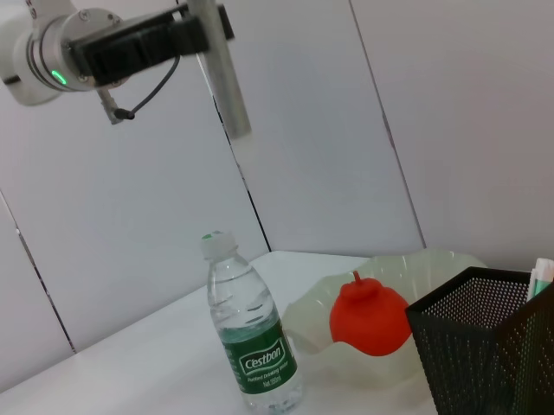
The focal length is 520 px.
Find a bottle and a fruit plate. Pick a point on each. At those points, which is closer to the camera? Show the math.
Bottle: at (245, 315), depth: about 47.3 cm
Fruit plate: at (414, 274), depth: about 60.8 cm
Comparison: 47.3 < 60.8
Closer to the camera: bottle
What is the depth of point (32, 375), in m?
0.847
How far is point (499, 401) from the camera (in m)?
0.315
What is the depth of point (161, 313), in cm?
92.0
